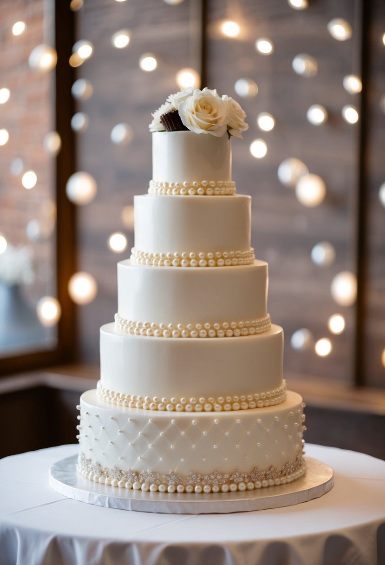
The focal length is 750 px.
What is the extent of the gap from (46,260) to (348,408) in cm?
207

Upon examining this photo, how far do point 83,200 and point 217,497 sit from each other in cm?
275

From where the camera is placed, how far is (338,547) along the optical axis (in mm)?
1921

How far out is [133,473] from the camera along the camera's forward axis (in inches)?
85.4

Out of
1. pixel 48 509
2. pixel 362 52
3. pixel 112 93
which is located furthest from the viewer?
pixel 112 93

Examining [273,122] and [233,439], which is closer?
[233,439]

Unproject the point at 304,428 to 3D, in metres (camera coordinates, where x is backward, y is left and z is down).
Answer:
(-2.42, -0.36, 0.47)

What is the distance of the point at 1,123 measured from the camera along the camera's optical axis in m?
4.31

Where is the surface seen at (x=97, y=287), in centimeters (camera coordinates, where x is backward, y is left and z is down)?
(-461, 58, 3)

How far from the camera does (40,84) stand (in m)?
4.50

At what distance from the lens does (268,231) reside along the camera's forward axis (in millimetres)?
3971

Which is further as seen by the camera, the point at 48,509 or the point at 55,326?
the point at 55,326

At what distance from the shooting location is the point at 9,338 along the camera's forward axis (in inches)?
173

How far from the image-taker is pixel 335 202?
377 centimetres

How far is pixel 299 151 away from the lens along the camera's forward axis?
385 centimetres

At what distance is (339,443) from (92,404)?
1729 millimetres

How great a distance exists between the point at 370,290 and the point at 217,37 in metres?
1.59

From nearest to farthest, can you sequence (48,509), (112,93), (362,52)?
(48,509), (362,52), (112,93)

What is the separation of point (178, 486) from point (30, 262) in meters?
2.65

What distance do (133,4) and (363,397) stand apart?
254 centimetres

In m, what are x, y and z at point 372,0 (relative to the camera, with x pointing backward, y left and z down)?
(-3.62, -0.86, -1.35)

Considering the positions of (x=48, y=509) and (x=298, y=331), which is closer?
(x=48, y=509)

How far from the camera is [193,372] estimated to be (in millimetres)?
2195
